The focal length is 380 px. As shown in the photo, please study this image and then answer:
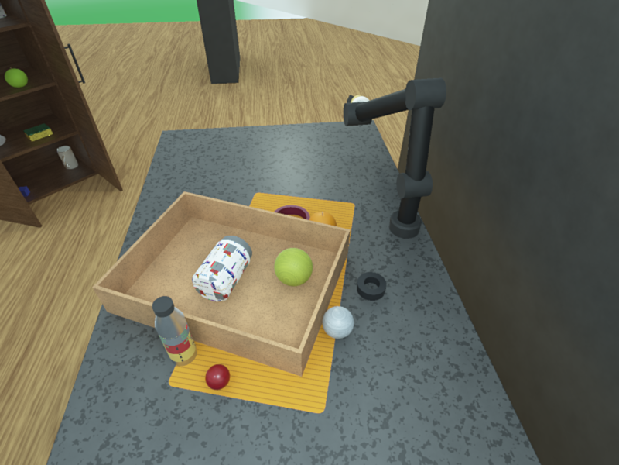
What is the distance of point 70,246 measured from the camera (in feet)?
5.82

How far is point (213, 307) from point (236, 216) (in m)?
0.23

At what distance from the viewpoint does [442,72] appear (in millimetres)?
1044

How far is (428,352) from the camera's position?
2.236 feet

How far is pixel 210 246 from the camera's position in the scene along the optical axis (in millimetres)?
869

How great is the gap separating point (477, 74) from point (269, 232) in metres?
0.59

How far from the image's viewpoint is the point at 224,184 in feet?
3.43

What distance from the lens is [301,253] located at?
0.75m

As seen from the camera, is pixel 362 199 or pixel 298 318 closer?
pixel 298 318

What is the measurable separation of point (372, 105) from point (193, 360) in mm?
627

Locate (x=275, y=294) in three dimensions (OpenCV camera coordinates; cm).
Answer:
(-6.7, 12.3, 77.1)

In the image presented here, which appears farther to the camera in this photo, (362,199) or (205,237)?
(362,199)

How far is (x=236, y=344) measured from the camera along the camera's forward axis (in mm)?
650

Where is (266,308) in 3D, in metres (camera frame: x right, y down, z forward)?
(-0.083, 0.146, 0.746)

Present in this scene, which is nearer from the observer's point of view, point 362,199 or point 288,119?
point 362,199

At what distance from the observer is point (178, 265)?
2.712ft

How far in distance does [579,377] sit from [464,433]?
0.22 meters
